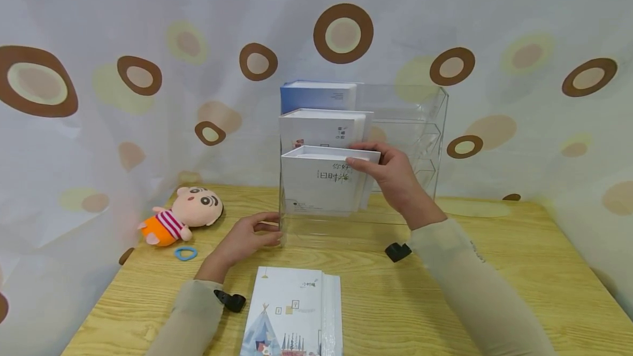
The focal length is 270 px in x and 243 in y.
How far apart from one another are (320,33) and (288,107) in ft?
0.479

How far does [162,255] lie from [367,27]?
64.7 centimetres

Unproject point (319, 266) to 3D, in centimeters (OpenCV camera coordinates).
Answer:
(0.6, 21.1, 56.8)

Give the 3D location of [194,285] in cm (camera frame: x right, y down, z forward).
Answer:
(-19.9, 19.5, 43.0)

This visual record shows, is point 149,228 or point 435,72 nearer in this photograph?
point 435,72

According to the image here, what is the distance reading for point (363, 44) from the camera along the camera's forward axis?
0.461 meters

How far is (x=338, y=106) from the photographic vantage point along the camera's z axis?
46.9cm

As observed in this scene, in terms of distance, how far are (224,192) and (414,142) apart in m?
0.515

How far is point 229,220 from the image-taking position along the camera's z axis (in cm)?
66.3

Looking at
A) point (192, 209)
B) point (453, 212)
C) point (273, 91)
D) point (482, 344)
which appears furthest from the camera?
point (453, 212)

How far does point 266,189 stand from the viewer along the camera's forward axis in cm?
74.5

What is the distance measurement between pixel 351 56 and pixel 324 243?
432 mm

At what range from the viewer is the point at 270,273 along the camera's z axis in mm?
522

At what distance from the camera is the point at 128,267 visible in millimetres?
558

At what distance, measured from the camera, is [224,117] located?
0.584 meters

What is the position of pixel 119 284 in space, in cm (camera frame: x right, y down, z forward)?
(-40.0, 24.0, 53.1)

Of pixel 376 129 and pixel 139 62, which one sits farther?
pixel 376 129

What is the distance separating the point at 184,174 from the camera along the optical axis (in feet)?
2.377

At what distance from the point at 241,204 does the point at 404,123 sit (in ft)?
1.498

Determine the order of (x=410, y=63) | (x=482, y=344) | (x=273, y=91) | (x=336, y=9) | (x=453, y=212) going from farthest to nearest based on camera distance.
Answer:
(x=453, y=212)
(x=273, y=91)
(x=410, y=63)
(x=336, y=9)
(x=482, y=344)

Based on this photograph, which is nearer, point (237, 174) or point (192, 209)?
point (192, 209)

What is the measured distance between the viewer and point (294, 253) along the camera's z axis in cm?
59.1

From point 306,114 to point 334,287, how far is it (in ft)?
1.211
